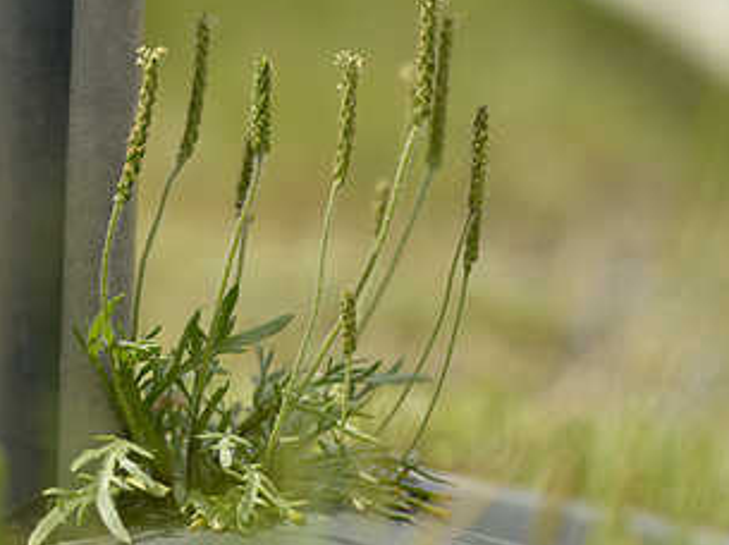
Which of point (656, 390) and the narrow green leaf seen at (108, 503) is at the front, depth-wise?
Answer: Point (656, 390) is closer to the camera.
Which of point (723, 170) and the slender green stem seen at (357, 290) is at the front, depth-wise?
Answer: Point (723, 170) is closer to the camera.
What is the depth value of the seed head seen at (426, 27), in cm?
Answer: Roughly 40.4 cm from the viewpoint.
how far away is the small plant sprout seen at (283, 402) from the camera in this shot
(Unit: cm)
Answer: 44.3 cm from the camera.
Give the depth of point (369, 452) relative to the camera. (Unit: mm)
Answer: Depth: 464 mm.
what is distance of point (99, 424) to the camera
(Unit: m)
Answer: Looks like 0.430 m.
